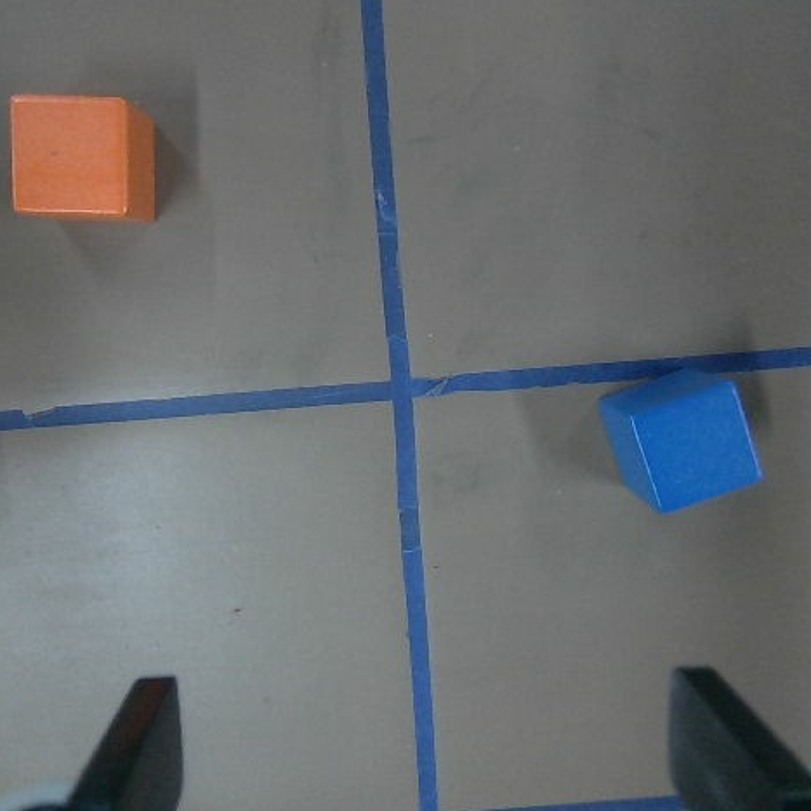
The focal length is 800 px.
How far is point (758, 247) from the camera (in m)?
0.394
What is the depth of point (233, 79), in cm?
38.1
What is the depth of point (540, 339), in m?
0.400
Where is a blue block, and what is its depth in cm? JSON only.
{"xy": [678, 429], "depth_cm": 35.7}
